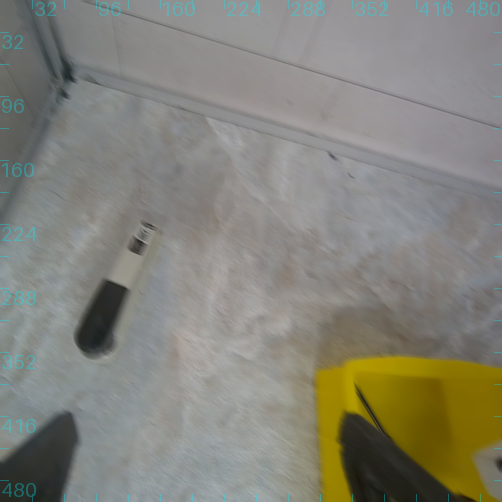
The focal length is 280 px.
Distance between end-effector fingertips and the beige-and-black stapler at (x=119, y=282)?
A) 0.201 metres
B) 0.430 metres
A) 0.201 metres
